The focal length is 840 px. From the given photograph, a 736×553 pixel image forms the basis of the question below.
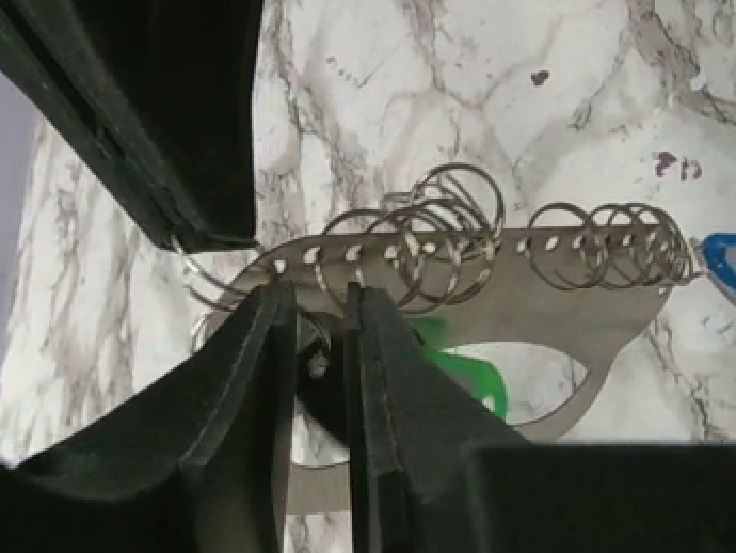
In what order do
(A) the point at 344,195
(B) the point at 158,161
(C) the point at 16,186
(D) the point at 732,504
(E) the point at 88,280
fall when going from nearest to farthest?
(D) the point at 732,504 < (B) the point at 158,161 < (A) the point at 344,195 < (E) the point at 88,280 < (C) the point at 16,186

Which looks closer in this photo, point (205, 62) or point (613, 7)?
point (205, 62)

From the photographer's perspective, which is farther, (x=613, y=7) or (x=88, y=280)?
(x=88, y=280)

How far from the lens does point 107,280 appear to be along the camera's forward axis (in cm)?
62.5

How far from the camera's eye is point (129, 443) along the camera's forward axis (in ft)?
0.27

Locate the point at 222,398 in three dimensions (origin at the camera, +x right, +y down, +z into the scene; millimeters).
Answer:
(-16, 13, 95)

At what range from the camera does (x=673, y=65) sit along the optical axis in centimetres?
32.4

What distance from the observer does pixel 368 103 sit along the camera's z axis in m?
0.45

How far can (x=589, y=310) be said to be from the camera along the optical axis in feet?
0.66

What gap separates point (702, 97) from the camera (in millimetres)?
312

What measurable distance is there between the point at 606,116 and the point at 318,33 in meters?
0.23

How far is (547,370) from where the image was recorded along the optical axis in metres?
0.33

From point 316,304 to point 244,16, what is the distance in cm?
5.9

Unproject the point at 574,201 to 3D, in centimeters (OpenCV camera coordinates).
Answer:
(8.5, -3.1, 34.3)

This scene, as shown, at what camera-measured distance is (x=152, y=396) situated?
0.10 meters

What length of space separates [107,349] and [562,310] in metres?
0.47

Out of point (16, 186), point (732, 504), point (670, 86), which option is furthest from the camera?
point (16, 186)

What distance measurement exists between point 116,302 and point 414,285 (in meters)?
0.47

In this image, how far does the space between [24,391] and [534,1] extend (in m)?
0.52

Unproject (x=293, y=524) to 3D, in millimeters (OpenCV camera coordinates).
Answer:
(-37, 120, 418)

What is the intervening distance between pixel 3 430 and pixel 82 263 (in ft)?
0.51

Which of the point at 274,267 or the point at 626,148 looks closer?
the point at 274,267

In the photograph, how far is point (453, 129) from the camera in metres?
0.40
